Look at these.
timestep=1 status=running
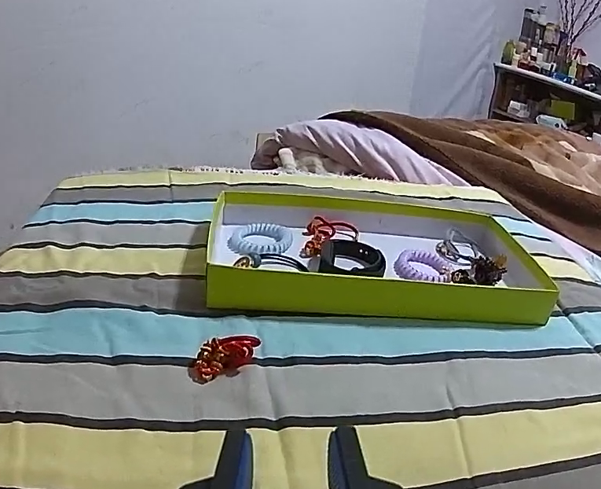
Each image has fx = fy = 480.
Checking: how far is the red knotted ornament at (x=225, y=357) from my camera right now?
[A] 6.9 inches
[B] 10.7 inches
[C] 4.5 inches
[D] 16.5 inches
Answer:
[B]
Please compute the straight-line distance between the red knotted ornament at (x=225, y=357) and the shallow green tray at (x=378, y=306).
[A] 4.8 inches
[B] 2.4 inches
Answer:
[A]
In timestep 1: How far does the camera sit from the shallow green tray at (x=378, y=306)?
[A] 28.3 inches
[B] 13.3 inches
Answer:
[B]
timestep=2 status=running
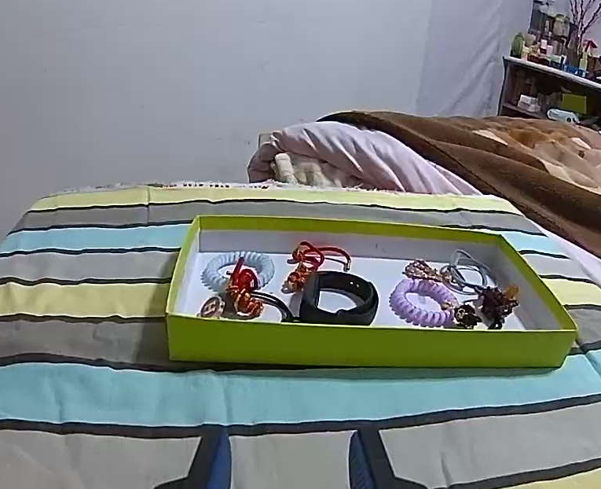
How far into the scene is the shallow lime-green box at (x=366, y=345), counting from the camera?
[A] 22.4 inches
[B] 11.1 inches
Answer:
[B]
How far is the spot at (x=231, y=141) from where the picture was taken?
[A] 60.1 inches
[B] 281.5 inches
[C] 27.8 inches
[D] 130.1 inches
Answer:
[A]
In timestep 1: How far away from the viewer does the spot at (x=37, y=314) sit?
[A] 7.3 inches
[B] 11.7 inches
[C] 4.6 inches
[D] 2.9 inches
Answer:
[B]
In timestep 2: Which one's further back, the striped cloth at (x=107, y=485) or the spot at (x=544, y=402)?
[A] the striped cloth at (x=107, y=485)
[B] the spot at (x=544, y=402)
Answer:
[B]
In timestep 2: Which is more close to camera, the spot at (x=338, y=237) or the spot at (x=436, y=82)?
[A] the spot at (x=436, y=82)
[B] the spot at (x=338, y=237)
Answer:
[B]
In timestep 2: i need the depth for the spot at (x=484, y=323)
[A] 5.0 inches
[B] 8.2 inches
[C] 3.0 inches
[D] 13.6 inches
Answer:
[D]
